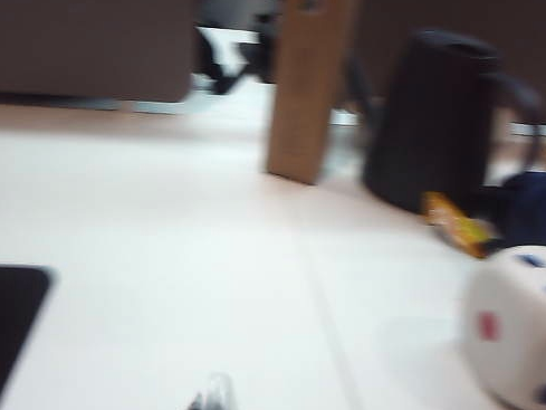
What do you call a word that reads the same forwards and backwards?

A palindrome

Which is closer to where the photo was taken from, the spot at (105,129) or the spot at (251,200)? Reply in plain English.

The spot at (105,129) and the spot at (251,200) differ in depth, and the closer of them is the spot at (251,200).

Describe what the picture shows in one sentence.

A blurry view of a white tabletop with a tall brown cardboard box, a black jug, a small yellow-orange item and a white die-like object with a red mark.

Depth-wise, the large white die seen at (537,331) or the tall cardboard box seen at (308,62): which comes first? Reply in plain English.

In this photo, of the large white die seen at (537,331) and the tall cardboard box seen at (308,62), the one closer to the camera is the large white die.

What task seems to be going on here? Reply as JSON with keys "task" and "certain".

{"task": "unclear, camera is moving or looking over a tabletop with objects on it", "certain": false}

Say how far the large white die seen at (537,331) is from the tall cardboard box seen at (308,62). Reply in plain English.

The distance from the large white die seen at (537,331) to the tall cardboard box seen at (308,62) is 34.6 cm.

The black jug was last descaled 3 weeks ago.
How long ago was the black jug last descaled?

3 weeks ago

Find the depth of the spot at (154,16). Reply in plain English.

In this image, the depth of the spot at (154,16) is roughly 66.1 cm.

